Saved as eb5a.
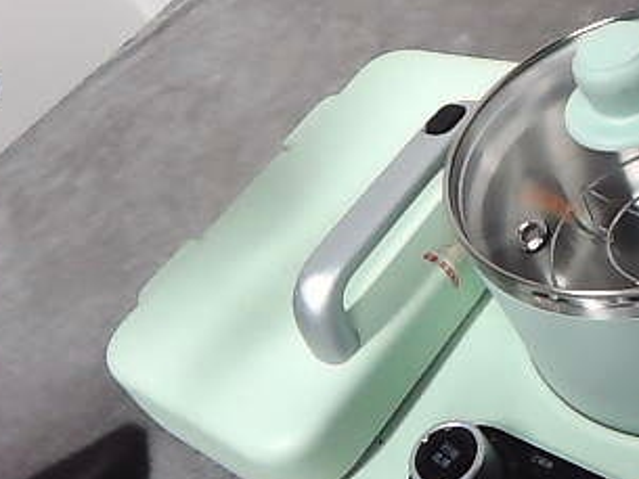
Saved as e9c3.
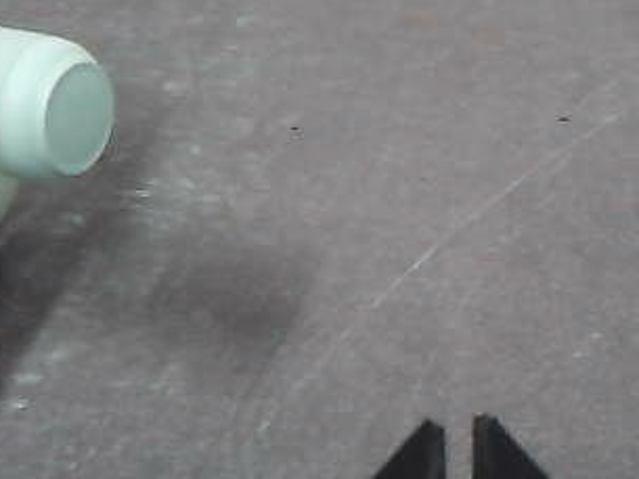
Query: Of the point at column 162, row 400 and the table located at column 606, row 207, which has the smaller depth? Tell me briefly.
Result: The point at column 162, row 400 is in front.
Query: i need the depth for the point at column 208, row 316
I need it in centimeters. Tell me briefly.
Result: Around 32.3cm.
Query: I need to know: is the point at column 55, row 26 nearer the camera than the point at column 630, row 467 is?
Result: no
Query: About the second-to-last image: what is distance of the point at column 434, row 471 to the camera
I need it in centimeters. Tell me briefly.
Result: I'd estimate 36.9cm.
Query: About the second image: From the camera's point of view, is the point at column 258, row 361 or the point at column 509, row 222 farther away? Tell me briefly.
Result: The point at column 509, row 222, it's more distant.
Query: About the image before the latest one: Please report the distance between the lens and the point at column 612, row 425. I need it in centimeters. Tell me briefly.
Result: 36.0cm from the camera.
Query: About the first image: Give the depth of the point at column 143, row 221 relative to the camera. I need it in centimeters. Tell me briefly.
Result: About 74.2cm from the camera.
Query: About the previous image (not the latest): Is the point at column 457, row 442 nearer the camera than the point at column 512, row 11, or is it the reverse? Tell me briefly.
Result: The point at column 457, row 442, I think.
